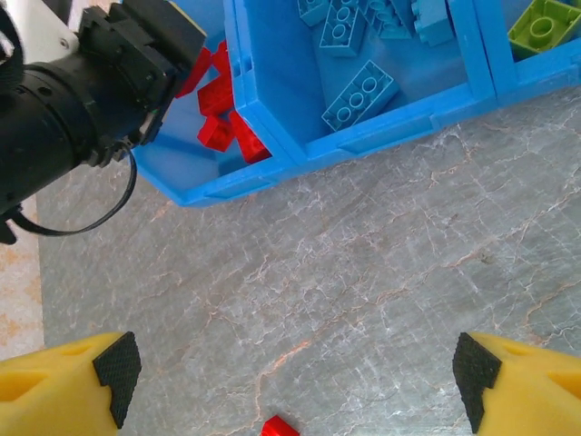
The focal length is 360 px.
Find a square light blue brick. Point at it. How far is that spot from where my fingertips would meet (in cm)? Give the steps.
Where the fingertips would meet: pixel (295, 348), depth ≈ 9.3 cm
Square light blue brick: pixel (343, 31), depth ≈ 33.0 cm
Ahead = object depth - fingertip depth = 33.0 - 9.3 = 23.7 cm
Right of the fingertips ≈ 4.6 cm
Down from the fingertips ≈ -20.7 cm
Straight-line distance = sqrt(ahead^2 + right^2 + down^2) = sqrt(23.7^2 + 4.6^2 + (-20.7)^2) = 31.8 cm
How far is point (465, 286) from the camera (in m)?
0.273
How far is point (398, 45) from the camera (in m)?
0.314
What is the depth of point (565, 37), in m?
0.230
